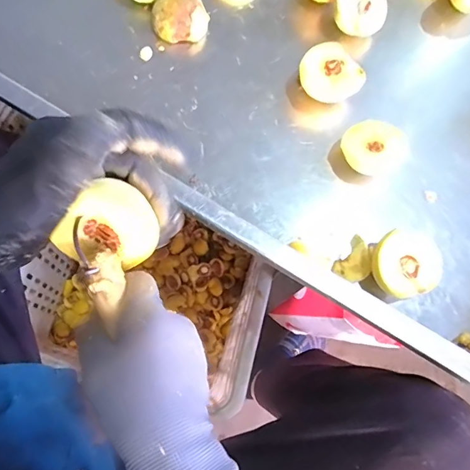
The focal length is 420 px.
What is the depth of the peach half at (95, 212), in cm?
26.8
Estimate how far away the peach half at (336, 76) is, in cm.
49.5
